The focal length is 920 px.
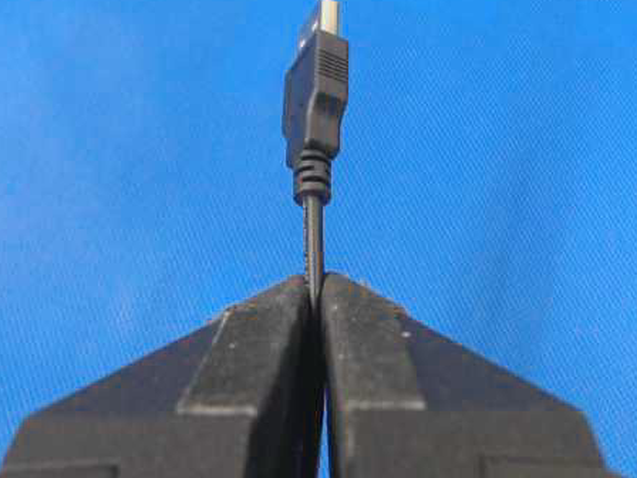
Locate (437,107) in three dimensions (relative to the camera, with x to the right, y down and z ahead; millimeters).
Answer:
(35, -39, 272)

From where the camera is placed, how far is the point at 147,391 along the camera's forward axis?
0.099m

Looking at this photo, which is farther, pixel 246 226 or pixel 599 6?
pixel 599 6

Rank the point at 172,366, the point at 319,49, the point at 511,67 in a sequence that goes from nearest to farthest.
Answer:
the point at 172,366 < the point at 319,49 < the point at 511,67

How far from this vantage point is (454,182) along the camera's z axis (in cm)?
26.0

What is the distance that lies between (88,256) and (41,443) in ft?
0.530

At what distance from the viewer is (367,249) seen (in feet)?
0.813

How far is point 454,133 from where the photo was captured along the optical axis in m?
0.268

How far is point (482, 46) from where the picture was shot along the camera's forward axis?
0.284 m

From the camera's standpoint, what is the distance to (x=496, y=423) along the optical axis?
3.57 inches

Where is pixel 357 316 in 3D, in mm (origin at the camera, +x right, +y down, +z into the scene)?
(5, 11, 128)

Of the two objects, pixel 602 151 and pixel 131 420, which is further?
pixel 602 151

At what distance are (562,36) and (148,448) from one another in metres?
0.237

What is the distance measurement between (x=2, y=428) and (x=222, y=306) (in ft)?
0.199

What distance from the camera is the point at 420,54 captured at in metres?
0.281

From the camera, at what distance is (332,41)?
6.32 inches

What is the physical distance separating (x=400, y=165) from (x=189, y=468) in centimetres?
18.7

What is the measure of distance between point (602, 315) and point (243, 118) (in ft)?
0.370

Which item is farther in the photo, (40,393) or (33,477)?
(40,393)

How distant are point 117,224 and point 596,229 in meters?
0.130

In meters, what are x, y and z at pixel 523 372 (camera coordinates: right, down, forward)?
(0.052, 0.034, 0.233)

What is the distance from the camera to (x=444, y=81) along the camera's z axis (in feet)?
0.908

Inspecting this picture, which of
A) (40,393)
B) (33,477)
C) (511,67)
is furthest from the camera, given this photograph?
(511,67)
